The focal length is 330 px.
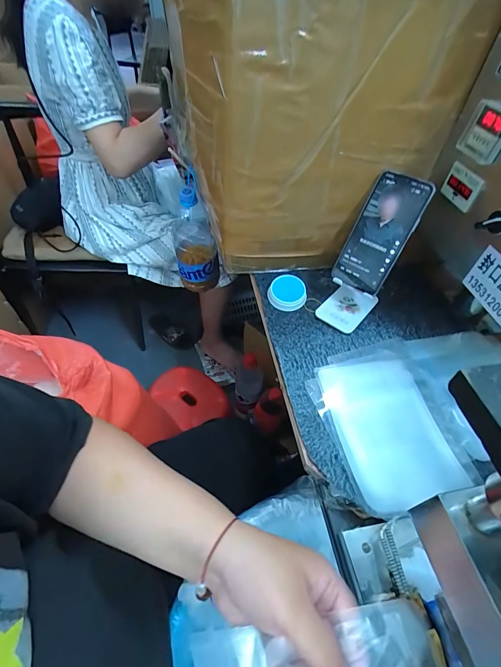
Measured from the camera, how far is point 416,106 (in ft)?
1.333

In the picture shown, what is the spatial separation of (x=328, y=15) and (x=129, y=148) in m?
0.567

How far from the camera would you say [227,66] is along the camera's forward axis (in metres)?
0.395

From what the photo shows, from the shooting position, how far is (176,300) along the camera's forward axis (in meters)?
1.284

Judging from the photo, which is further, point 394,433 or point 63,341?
point 63,341

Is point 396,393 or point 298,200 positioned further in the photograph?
point 298,200

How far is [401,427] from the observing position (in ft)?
1.327

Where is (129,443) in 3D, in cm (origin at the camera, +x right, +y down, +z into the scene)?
(-13.0, 11.8, 35.2)

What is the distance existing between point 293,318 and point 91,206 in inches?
29.43

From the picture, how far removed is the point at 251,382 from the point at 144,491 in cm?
69.2

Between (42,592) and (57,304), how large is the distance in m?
0.987

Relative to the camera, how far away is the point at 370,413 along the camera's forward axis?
16.52 inches

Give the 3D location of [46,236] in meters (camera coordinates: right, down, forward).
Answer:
(-0.640, -0.304, 1.029)

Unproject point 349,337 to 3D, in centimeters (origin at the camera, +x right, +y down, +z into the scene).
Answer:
(15.2, 0.6, 50.3)

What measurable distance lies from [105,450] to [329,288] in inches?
16.47

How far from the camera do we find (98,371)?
57.6cm

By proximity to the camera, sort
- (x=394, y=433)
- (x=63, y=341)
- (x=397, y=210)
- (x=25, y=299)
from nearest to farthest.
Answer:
1. (x=394, y=433)
2. (x=397, y=210)
3. (x=63, y=341)
4. (x=25, y=299)

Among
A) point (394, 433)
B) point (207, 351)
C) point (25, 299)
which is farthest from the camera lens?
point (207, 351)

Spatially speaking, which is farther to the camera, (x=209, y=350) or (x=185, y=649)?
(x=209, y=350)

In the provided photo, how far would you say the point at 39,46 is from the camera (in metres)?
0.745

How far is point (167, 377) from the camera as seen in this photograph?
1.051m

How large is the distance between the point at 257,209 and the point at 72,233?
72.7cm

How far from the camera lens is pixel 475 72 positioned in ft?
1.276
